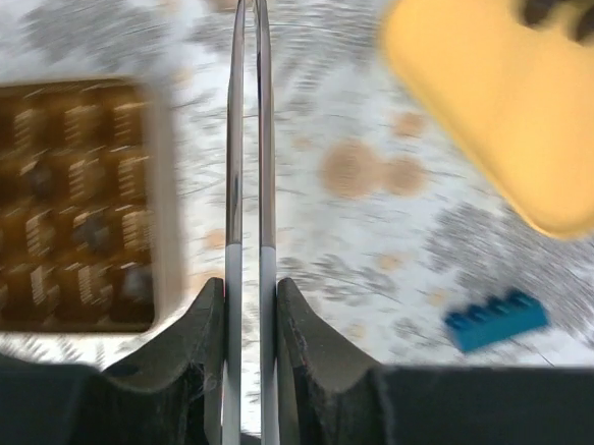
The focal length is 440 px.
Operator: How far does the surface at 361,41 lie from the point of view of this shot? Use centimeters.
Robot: Depth: 34.3 cm.
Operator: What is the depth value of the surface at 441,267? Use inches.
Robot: About 14.0 in.
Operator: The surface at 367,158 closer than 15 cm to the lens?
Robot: no
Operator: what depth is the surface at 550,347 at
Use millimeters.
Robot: It's roughly 360 mm from the lens.
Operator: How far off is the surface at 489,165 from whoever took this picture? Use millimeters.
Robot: Depth: 346 mm.
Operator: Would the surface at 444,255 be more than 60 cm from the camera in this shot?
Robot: no
